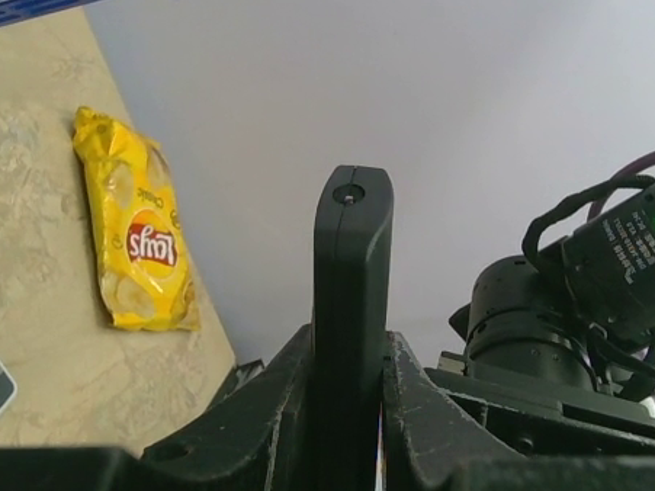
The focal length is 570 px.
Point (x=429, y=283) or point (x=565, y=407): which one is nearer the camera?
Answer:
point (x=565, y=407)
How far is point (x=50, y=70) from where the picture was taken?
Answer:
602 mm
Depth reading at point (x=228, y=135)?
Answer:
770 mm
Checking: how far is point (x=140, y=334) from my camera right now?
Answer:
601 mm
Point (x=429, y=283) is how far from point (x=228, y=135)?
Answer:
338 mm
Distance of point (x=353, y=464) from the lens?
Answer:
105 mm
What is the depth value of point (x=233, y=48)?
Answer:
743 mm
